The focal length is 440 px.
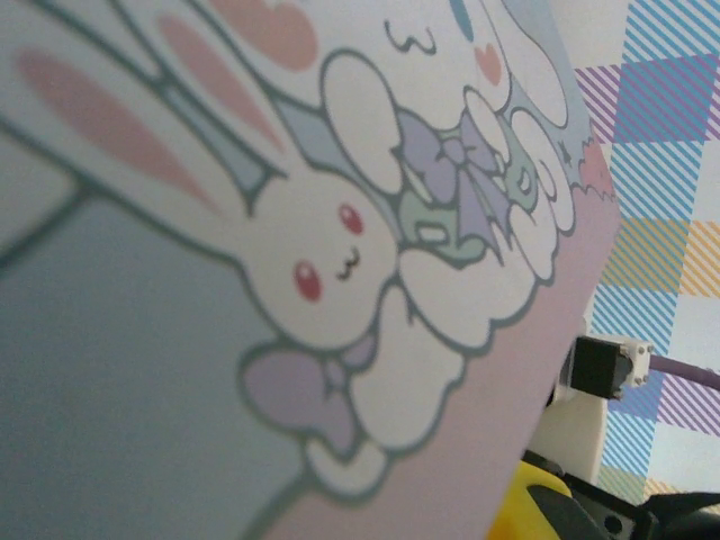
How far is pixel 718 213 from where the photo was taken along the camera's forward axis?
1.602 feet

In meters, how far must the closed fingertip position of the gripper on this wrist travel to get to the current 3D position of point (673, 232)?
0.572

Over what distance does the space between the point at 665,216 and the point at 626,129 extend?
0.368ft

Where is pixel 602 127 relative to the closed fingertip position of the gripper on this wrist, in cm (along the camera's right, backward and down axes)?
(30.0, -43.6, -20.9)

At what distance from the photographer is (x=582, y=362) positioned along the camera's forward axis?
18.0 centimetres

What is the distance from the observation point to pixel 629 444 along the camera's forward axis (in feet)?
1.962

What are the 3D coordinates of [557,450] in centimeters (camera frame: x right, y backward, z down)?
(8.7, -18.6, 7.6)

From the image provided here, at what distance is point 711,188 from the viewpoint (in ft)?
1.597

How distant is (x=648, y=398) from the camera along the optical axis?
57.2 cm

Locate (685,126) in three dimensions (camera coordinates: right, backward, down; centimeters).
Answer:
(37.0, -48.6, -16.1)

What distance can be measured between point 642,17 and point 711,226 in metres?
0.246

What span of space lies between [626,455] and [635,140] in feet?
1.380

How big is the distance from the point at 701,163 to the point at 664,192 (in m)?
0.044

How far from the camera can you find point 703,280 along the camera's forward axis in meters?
0.511

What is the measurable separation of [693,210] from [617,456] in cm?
34.6

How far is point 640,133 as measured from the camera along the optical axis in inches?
20.07

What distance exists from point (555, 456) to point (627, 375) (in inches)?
1.79

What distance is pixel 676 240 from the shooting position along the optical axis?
0.515 metres

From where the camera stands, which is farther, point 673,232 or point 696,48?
point 673,232

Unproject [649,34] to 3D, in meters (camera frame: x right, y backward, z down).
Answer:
(0.328, -0.484, -0.263)

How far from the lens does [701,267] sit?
508 mm
